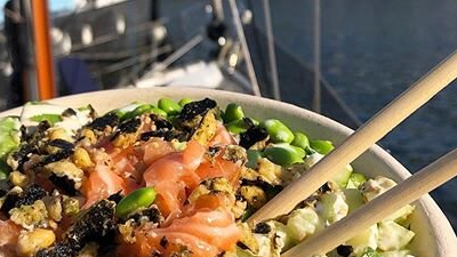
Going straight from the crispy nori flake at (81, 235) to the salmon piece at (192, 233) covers 0.032 m.
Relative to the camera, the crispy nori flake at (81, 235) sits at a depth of 0.260 m.
